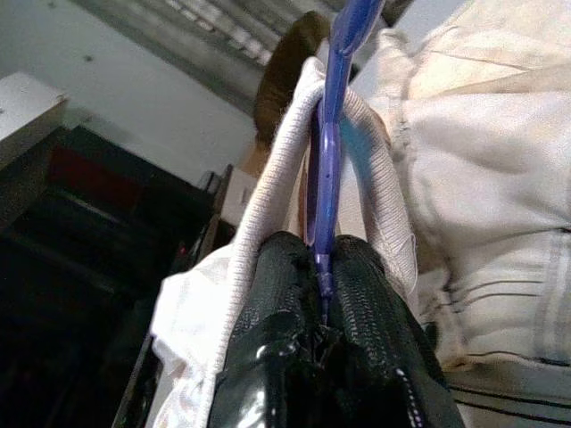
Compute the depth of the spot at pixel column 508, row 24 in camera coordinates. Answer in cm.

28.3 centimeters.

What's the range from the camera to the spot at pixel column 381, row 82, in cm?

41.3 centimeters.

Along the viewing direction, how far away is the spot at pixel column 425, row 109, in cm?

25.6 centimeters.

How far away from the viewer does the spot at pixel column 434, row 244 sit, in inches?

8.1 inches.

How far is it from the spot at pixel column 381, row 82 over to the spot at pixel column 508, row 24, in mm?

146 millimeters.

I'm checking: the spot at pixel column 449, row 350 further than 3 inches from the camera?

Yes.

